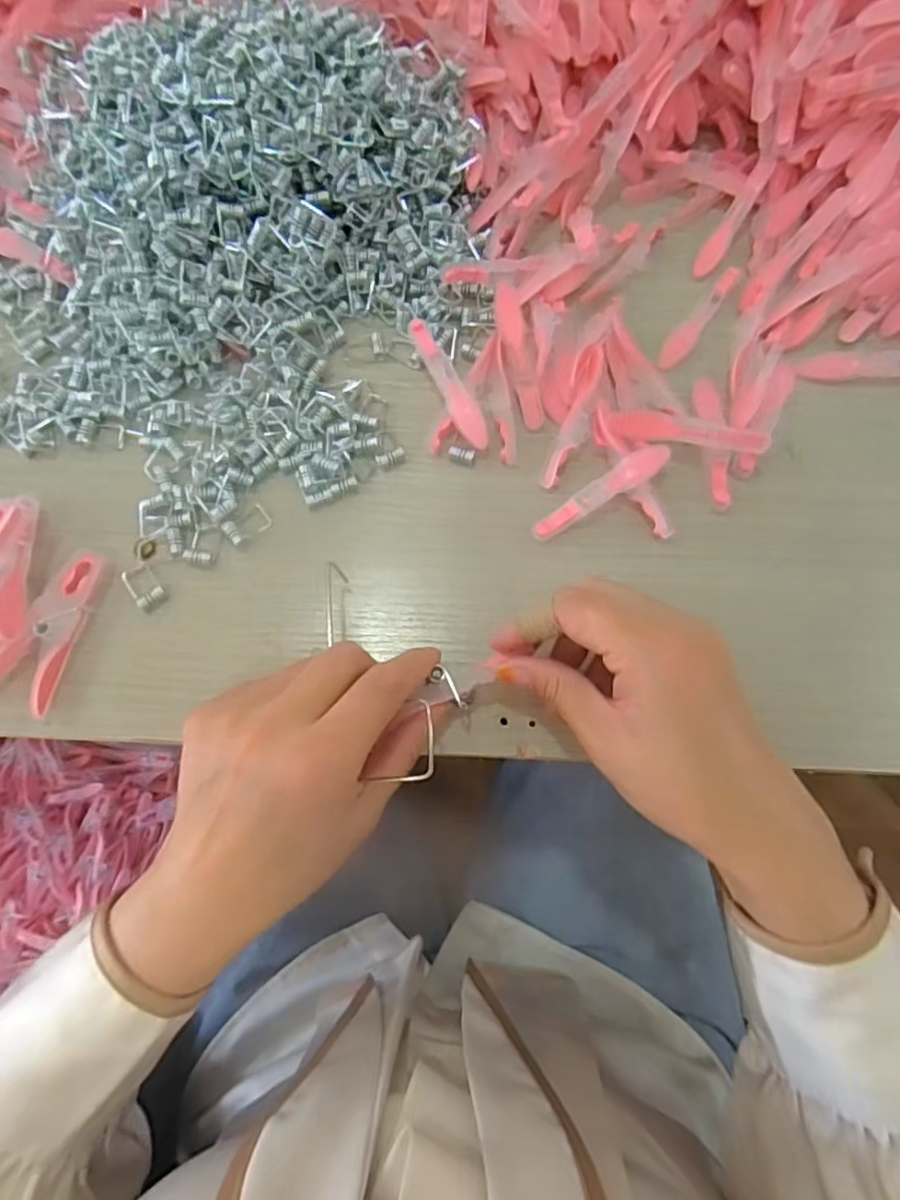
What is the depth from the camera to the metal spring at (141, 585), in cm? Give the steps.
Edges: (126, 569), (153, 612)
Physical size across the line of sight ≈ 2.5 cm
Size in pixels = √((153 − 126)² + (612 − 569)²) = 51 px
Focal length ≈ 620 px
Distance from the camera = focal length × physical size ÷ size in pixels = 620 × 2.5 ÷ 51 = 30.4 cm
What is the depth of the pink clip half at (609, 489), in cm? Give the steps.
Edges: (535, 525), (670, 456)
Physical size across the line of sight ≈ 7.7 cm
Size in pixels = √((670 − 535)² + (525 − 456)²) = 152 px
Distance from the camera = focal length × physical size ÷ size in pixels = 620 × 7.7 ÷ 152 = 31.4 cm
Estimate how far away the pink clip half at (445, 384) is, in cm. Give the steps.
Edges: (419, 319), (483, 451)
Physical size across the line of sight ≈ 7.8 cm
Size in pixels = √((483 − 419)² + (451 − 319)²) = 147 px
Distance from the camera = focal length × physical size ÷ size in pixels = 620 × 7.8 ÷ 147 = 32.9 cm
